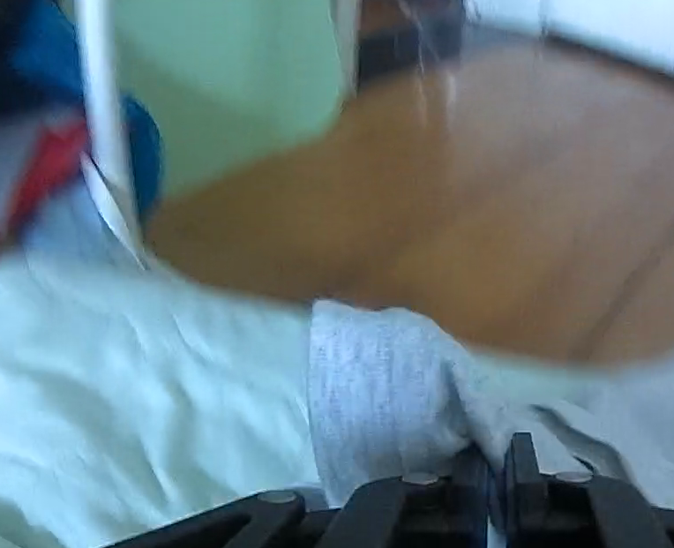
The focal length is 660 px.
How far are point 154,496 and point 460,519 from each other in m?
0.194

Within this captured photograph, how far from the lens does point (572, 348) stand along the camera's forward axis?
0.484 m

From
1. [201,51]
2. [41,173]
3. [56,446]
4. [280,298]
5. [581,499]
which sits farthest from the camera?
[201,51]

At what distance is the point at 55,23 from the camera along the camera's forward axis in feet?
1.616

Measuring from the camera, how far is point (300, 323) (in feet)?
1.155

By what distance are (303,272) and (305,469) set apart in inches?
11.90

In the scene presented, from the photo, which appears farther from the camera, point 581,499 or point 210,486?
point 210,486

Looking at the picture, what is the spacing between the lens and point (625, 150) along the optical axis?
832 millimetres

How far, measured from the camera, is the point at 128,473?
26.0 centimetres

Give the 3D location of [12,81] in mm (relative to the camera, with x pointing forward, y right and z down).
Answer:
(481, -274, -156)

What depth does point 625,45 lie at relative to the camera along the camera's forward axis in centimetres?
128.1

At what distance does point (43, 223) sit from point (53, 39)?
17.2 cm

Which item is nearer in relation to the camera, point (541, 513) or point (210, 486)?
point (541, 513)

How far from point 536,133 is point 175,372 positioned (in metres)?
0.711

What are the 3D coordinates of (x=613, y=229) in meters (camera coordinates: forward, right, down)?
(0.645, 0.286, -0.049)

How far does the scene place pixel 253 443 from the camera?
0.964 ft

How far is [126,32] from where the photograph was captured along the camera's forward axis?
2.075 ft
